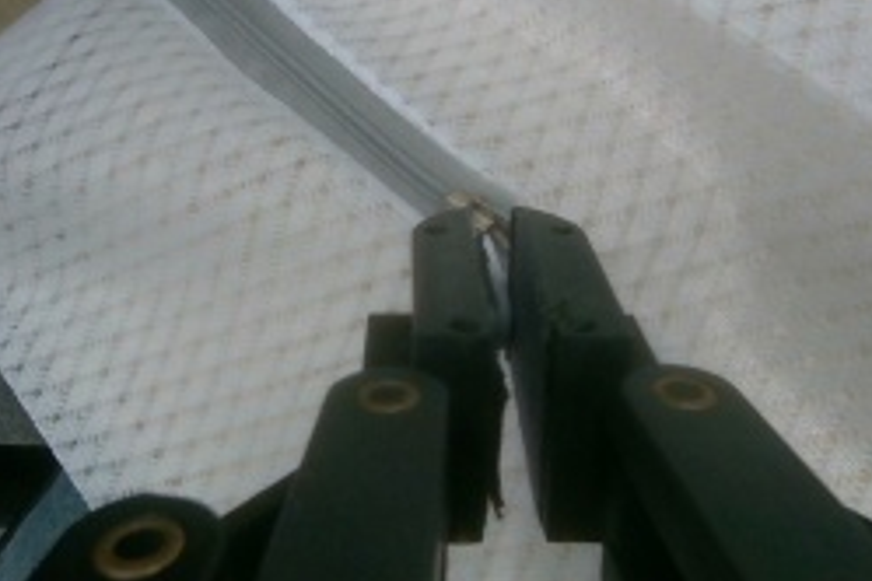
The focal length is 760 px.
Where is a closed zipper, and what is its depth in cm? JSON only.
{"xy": [295, 64], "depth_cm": 16.7}
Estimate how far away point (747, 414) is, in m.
0.07
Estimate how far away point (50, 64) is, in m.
0.17
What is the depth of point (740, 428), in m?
0.06
